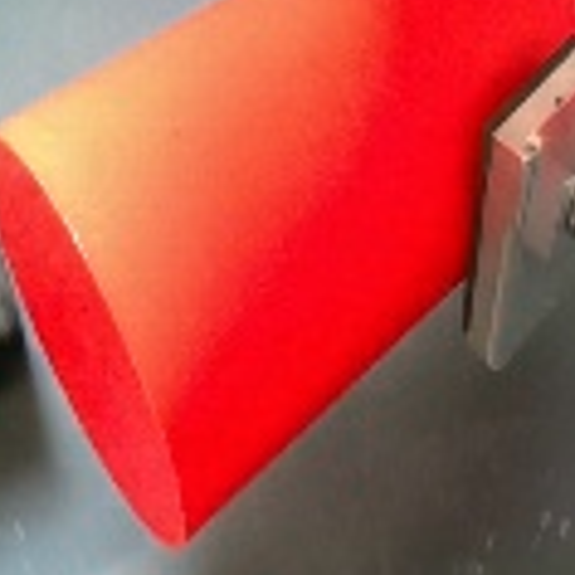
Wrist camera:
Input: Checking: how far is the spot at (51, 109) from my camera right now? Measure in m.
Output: Around 0.118 metres.
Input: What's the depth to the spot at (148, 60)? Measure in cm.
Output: Around 12.4 centimetres.
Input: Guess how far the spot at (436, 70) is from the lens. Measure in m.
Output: Around 0.127 metres.
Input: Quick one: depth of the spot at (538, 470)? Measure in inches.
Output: Around 6.7 inches.
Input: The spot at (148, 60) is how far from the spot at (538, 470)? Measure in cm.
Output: Around 11.0 centimetres.
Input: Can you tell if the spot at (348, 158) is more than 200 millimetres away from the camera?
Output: Nope.
